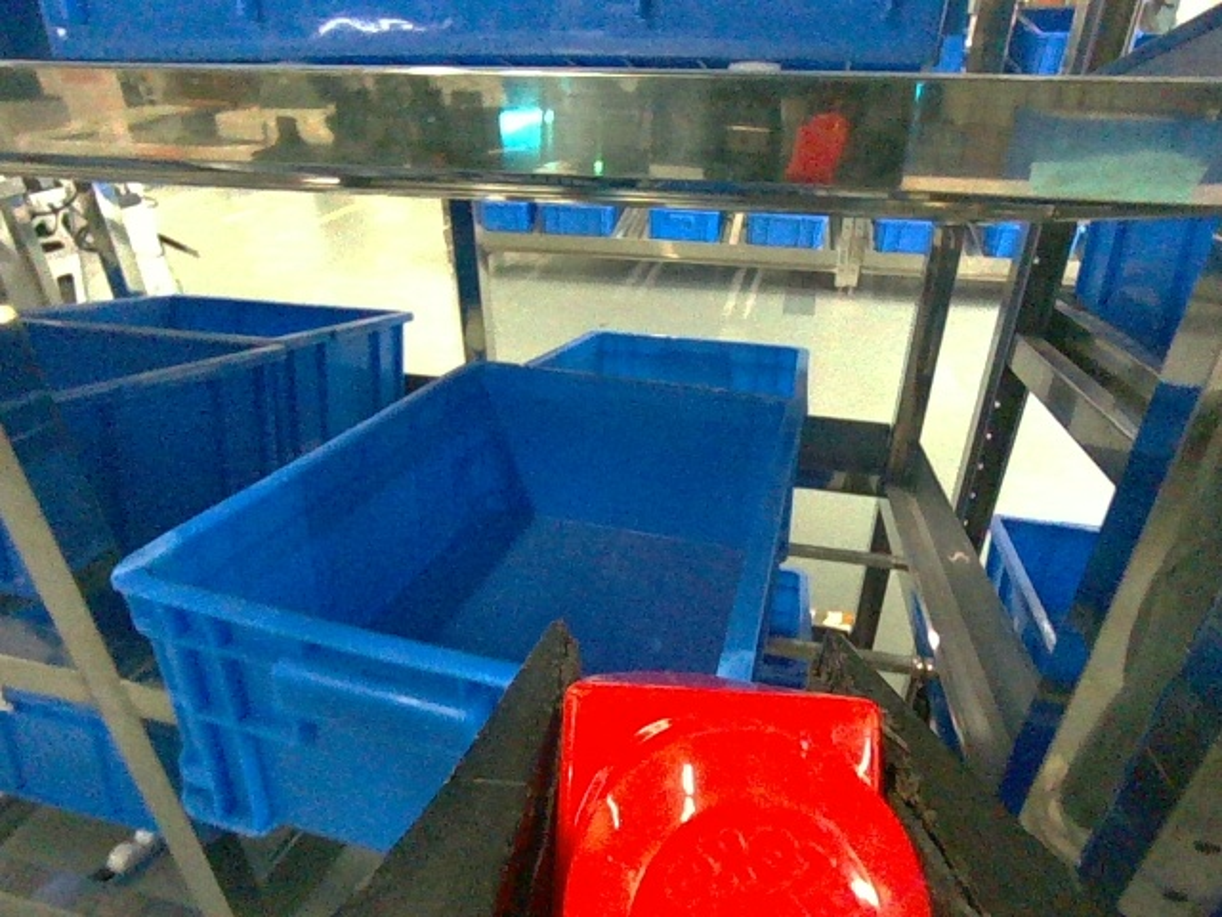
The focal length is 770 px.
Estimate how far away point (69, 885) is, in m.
0.868
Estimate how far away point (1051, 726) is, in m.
0.399
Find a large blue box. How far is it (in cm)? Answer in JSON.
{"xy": [478, 554], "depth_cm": 72.5}
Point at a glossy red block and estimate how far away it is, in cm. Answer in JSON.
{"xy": [716, 803], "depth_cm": 6.4}
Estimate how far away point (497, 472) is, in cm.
78.5
